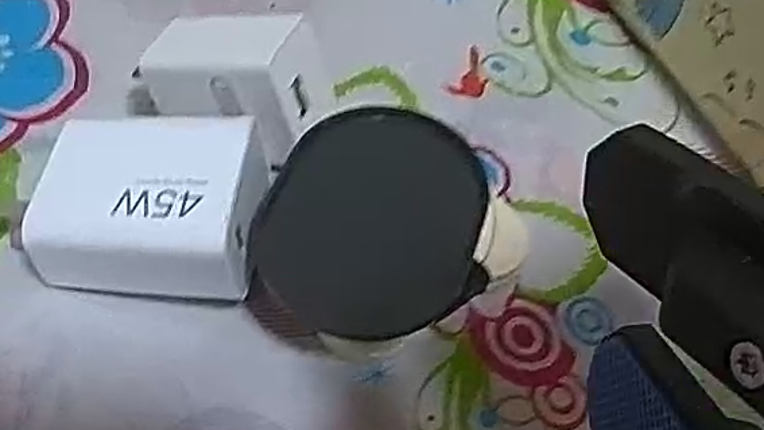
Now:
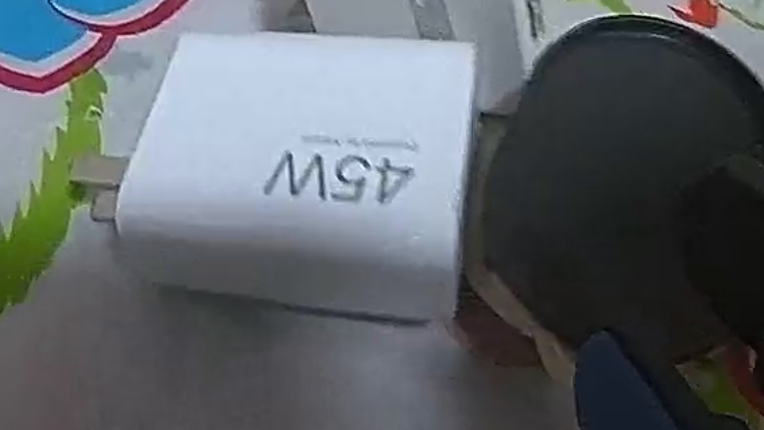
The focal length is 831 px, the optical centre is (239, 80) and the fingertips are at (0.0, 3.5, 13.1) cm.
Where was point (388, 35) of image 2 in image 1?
[200, 114]
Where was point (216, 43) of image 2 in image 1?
[85, 124]
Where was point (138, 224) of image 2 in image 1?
[34, 241]
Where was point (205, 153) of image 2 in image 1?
[75, 194]
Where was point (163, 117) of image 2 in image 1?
[51, 173]
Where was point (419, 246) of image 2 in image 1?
[207, 245]
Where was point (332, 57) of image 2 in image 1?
[157, 129]
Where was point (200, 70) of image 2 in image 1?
[74, 142]
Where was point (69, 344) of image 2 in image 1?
out of view
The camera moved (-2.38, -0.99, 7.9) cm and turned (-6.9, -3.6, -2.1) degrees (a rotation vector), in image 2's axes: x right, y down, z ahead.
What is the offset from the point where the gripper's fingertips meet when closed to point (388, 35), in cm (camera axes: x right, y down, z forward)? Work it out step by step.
In image 1: (200, 114)
Lens distortion: small
With the camera's turn undone = (200, 114) rotated by (6.9, 3.6, 2.1) degrees = (253, 13)
Parallax in x = 253 - 388 = -135 px
Pixels from centre = 253 - 239 = 14 px
Depth = (focal length * move right - pixels from centre * move ahead) / parallax = (831 * (-2.38) - 14 * 7.9) / (-135) = (-1977.78 - 110.6) / (-135) = -2088.38 / (-135) = 15.5 cm
Right of the camera = (x - centre x) * depth / focal length = (388 - 239) * 15.5 / 831 = 2.8 cm
Down from the camera = (y - centre y) * depth / focal length = (35 - 80) * 15.5 / 831 = -0.8 cm
Offset = (right, down, depth) - fingertips = (2.8, -0.8, 15.5) - (0.0, 3.5, 13.1) = (2.8, -4.3, 2.4) cm
Is that point where the fingertips would close? no
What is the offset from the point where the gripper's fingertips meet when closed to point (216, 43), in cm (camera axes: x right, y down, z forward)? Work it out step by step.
In image 1: (85, 124)
Lens distortion: small
With the camera's turn undone = (85, 124) rotated by (6.9, 3.6, 2.1) degrees = (139, 19)
Parallax in x = 139 - 216 = -77 px
Pixels from centre = 139 - 239 = -100 px
Depth = (focal length * move right - pixels from centre * move ahead) / parallax = (831 * (-2.38) - (-100) * 7.9) / (-77) = (-1977.78 - (-790)) / (-77) = -1187.78 / (-77) = 15.4 cm
Right of the camera = (x - centre x) * depth / focal length = (216 - 239) * 15.4 / 831 = -0.4 cm
Down from the camera = (y - centre y) * depth / focal length = (43 - 80) * 15.4 / 831 = -0.7 cm
Offset = (right, down, depth) - fingertips = (-0.4, -0.7, 15.4) - (0.0, 3.5, 13.1) = (-0.4, -4.2, 2.3) cm
Is that point where the fingertips would close? no
